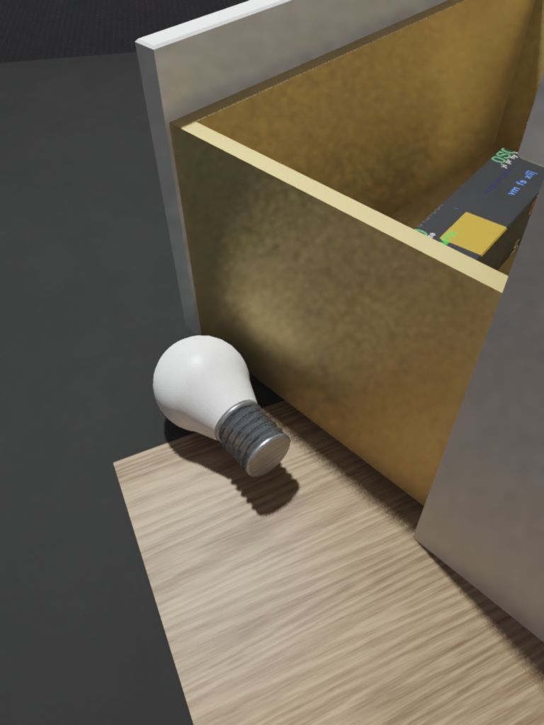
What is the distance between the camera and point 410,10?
32.2 cm

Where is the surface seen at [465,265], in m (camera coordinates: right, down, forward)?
(0.059, -0.030, 0.179)

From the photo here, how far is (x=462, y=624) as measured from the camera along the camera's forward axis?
0.239 meters

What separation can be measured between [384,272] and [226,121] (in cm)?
11.1

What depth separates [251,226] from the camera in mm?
244

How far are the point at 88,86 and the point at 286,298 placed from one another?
18.40 inches

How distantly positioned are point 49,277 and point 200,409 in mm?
186

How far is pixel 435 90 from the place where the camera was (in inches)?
14.53

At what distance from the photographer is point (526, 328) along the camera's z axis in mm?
156

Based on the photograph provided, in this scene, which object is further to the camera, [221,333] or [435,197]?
[435,197]

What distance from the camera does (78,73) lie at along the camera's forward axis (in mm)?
618

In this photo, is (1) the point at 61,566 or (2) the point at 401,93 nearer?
(1) the point at 61,566

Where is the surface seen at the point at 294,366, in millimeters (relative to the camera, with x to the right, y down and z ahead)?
(11, 2, 283)

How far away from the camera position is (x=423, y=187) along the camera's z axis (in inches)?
16.88

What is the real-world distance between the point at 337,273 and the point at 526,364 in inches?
3.21

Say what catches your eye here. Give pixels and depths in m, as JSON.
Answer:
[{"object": "bulb", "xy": [218, 401], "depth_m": 0.270}]

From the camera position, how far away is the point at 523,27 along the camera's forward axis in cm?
40.9

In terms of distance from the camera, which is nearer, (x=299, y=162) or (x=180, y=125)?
(x=180, y=125)
